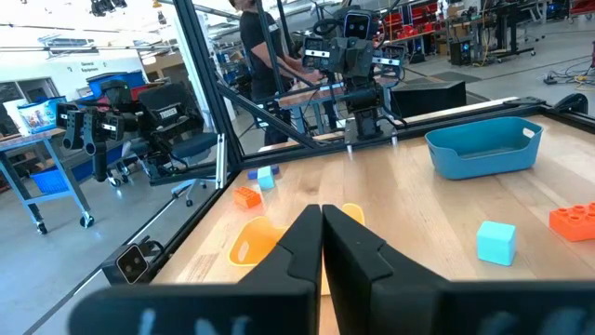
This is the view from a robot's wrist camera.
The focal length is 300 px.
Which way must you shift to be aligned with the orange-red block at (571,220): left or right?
Right, I think.
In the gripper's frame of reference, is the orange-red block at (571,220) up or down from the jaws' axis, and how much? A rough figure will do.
Go 11 cm down.
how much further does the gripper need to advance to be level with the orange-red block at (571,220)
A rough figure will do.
The orange-red block at (571,220): 17 cm.
